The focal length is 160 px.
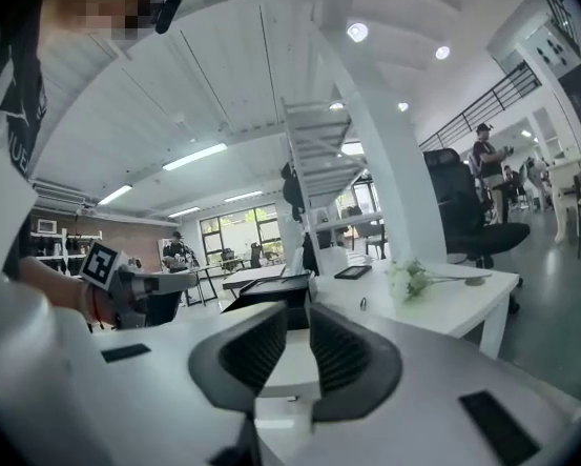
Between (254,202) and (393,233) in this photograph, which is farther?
(254,202)

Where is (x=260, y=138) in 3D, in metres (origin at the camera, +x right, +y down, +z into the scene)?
(-0.525, -1.577, 2.367)

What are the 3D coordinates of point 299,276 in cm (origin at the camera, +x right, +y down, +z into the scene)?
(3.6, 16.8, 60.3)

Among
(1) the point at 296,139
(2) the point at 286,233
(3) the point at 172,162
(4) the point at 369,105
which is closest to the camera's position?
(4) the point at 369,105

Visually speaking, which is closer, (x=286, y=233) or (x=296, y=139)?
(x=296, y=139)

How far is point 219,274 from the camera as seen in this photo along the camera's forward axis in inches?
195.45

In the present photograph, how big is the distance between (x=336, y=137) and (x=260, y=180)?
3.22 m

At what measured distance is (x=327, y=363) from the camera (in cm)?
7.9

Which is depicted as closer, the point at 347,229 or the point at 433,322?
the point at 433,322

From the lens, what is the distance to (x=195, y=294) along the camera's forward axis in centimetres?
349.9

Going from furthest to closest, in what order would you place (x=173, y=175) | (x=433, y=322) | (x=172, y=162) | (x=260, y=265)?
1. (x=260, y=265)
2. (x=173, y=175)
3. (x=172, y=162)
4. (x=433, y=322)

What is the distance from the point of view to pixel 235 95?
5.221ft

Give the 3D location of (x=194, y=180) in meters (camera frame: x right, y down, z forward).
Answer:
(-2.438, -1.304, 3.555)

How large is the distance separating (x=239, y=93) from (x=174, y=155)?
1733 millimetres

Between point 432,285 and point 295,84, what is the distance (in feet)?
8.13

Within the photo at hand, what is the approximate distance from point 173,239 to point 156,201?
6.554 ft

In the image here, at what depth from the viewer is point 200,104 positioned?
157.1 centimetres

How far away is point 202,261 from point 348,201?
5.42m

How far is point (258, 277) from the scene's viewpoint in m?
1.60

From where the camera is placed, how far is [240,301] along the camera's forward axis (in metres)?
0.49

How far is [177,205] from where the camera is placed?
13.873ft

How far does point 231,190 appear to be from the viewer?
14.149ft

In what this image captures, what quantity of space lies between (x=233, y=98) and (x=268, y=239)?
12.622 ft
